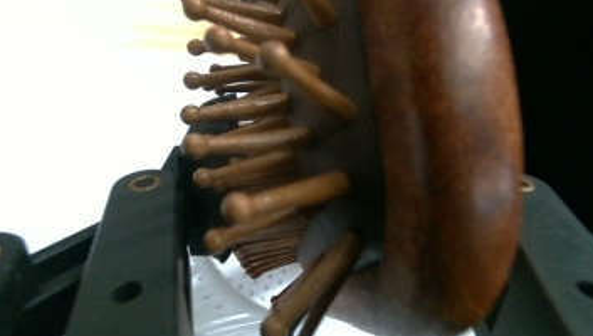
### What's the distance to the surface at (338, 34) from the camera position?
Around 68 millimetres

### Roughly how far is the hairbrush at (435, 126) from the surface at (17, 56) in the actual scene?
Around 248 millimetres

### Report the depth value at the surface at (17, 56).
Around 208 millimetres

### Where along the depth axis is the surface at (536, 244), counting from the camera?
Around 66 millimetres

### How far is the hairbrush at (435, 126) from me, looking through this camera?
Around 53 millimetres

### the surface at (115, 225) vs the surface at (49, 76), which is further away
The surface at (49, 76)

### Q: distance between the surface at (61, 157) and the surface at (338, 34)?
Around 190 millimetres

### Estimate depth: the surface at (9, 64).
Around 203 millimetres

